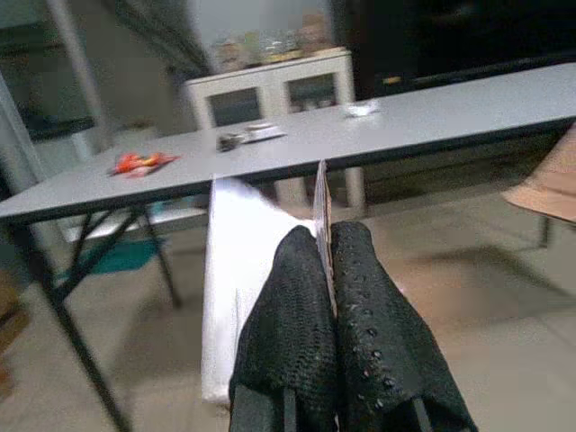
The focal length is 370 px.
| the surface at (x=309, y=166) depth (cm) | 70.8 |
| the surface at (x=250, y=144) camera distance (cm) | 95.3 |
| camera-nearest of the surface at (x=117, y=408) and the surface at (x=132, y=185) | surface at (x=132, y=185) |
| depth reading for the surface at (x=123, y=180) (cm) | 83.8 |
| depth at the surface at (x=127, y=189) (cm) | 77.3 |
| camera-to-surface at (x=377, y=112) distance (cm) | 105.1 |
